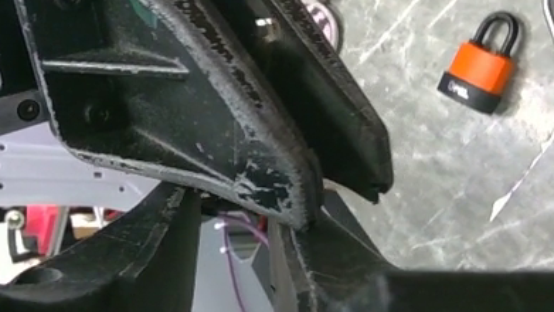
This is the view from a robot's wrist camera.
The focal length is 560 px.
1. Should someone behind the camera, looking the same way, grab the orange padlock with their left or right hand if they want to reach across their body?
left
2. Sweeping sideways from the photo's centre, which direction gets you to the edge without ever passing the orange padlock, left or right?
left
